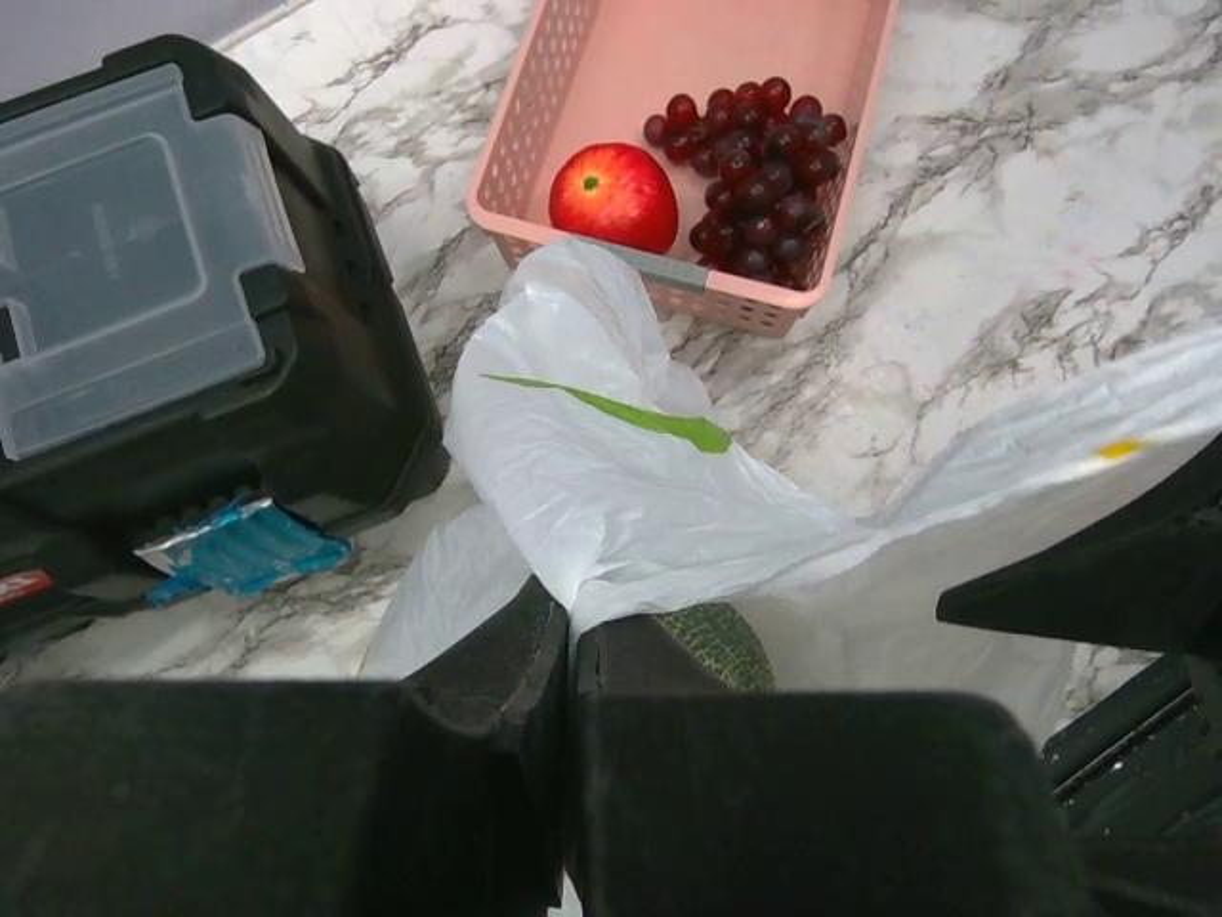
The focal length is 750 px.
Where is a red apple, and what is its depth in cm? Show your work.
Location: (613, 195)
Endpoints: (555, 177), (676, 207)
Apparent span = sqrt((676 - 555)^2 + (207 - 177)^2) = 125 px
True span ≈ 7.3 cm
Distance from the camera = focal length * true span / apparent span = 750 * 7.3 / 125 = 43.8 cm
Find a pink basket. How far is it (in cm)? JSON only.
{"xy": [600, 65], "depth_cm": 52.9}
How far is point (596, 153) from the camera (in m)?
0.432
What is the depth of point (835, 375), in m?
0.479
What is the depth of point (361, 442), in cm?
33.1
